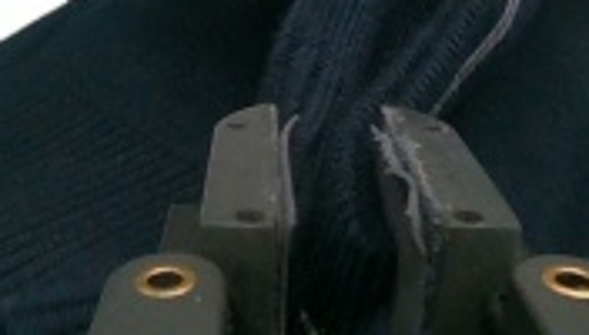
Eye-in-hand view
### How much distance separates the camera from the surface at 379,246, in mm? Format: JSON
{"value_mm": 93}

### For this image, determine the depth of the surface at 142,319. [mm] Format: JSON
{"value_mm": 66}

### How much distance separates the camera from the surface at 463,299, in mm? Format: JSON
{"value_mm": 80}

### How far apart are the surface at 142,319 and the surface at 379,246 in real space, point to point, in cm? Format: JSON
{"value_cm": 4}

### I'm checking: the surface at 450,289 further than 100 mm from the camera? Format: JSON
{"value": false}

